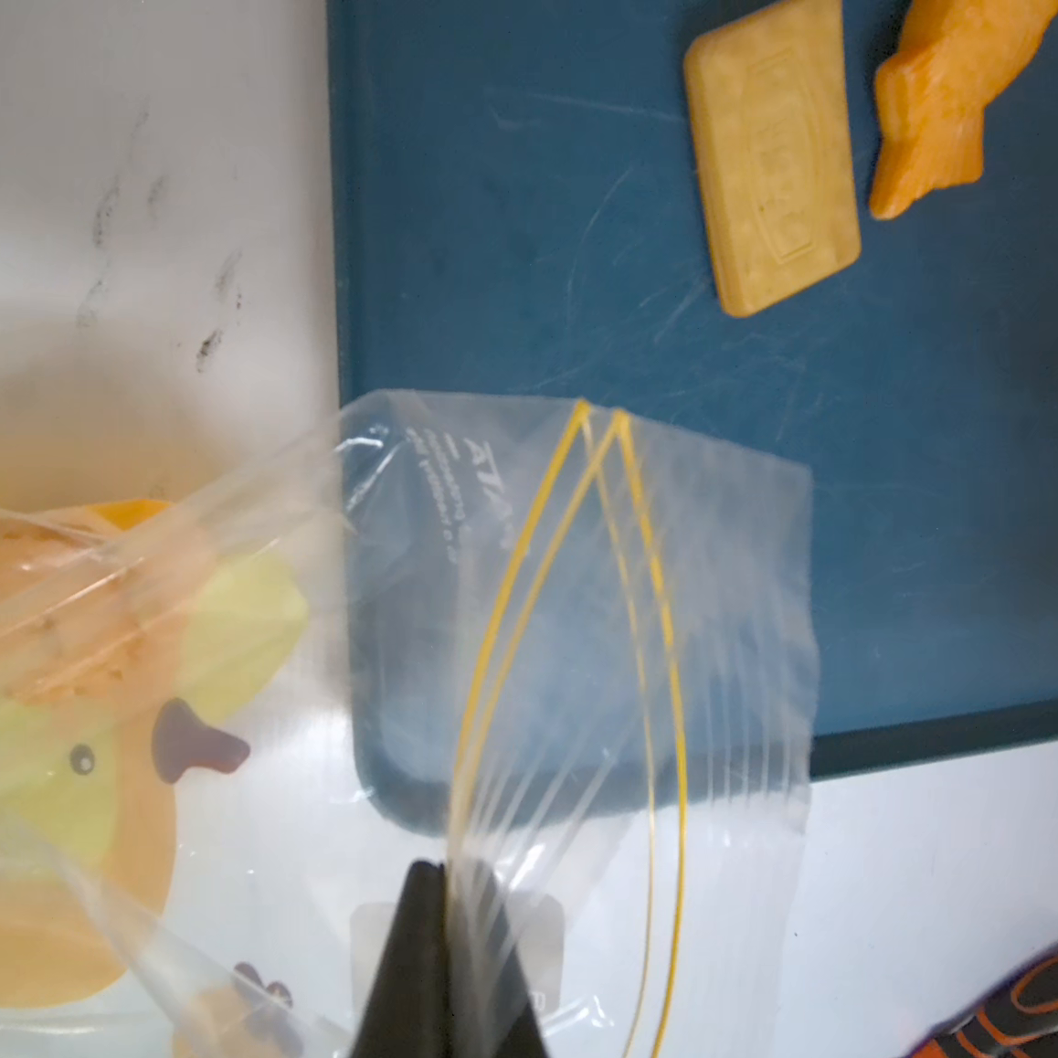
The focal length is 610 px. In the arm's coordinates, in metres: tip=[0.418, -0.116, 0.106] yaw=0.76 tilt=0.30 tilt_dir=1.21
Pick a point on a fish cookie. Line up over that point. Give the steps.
Fish cookie: pixel (944, 103)
Spot straight below the gripper: (371, 632)
Offset right in the picture ≈ 0.136 m
Offset up in the picture ≈ 0.122 m
Picture right, in the arm's axes = (cos(yaw), sin(yaw)) = (cos(0.76), sin(0.76)) = (0.725, 0.689)
Picture up, in the arm's axes = (-sin(yaw), cos(yaw)) = (-0.689, 0.725)
Move = offset right × picture right + offset up × picture up = 0.136 × (0.725, 0.689) + 0.122 × (-0.689, 0.725) = (0.015, 0.182) m
Target = tip + move = (0.418, -0.116) + (0.015, 0.182) = (0.433, 0.066) m
Length of the move = √(0.015² + 0.182²) = 0.183 m
Lined up before moving (within 0.02 m)? 0.183 ≥ 0.02, so no
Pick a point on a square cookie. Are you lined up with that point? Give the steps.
Square cookie: pixel (772, 161)
Spot straight below the gripper: (371, 632)
Offset right in the picture ≈ 0.093 m
Offset up in the picture ≈ 0.110 m
Picture right, in the arm's axes = (cos(yaw), sin(yaw)) = (cos(0.76), sin(0.76)) = (0.725, 0.689)
Picture up, in the arm's axes = (-sin(yaw), cos(yaw)) = (-0.689, 0.725)
Move = offset right × picture right + offset up × picture up = 0.093 × (0.725, 0.689) + 0.110 × (-0.689, 0.725) = (-0.008, 0.144) m
Target = tip + move = (0.418, -0.116) + (-0.008, 0.144) = (0.410, 0.028) m
Length of the move = √((-0.008)² + 0.144²) = 0.144 m
Lined up (within 0.02 m)? 0.144 ≥ 0.02, so no
